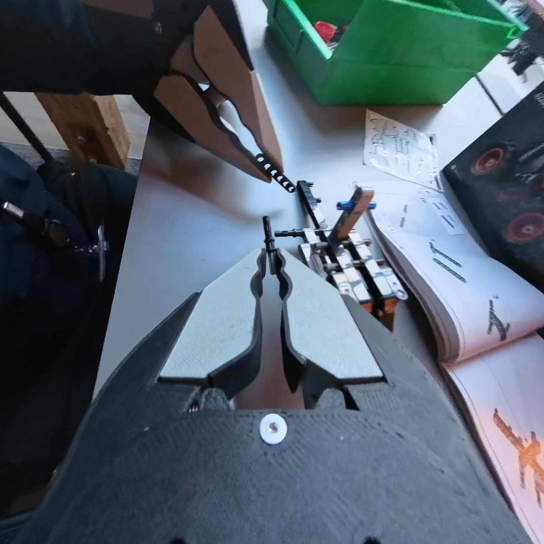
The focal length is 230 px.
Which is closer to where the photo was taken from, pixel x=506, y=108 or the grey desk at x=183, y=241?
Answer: The grey desk at x=183, y=241.
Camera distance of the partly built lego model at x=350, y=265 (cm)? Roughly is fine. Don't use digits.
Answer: Thirteen centimetres.
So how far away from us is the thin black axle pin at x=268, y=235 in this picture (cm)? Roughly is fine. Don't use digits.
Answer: Fifteen centimetres.
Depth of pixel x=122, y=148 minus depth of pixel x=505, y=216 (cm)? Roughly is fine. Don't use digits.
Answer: Seventy-nine centimetres.
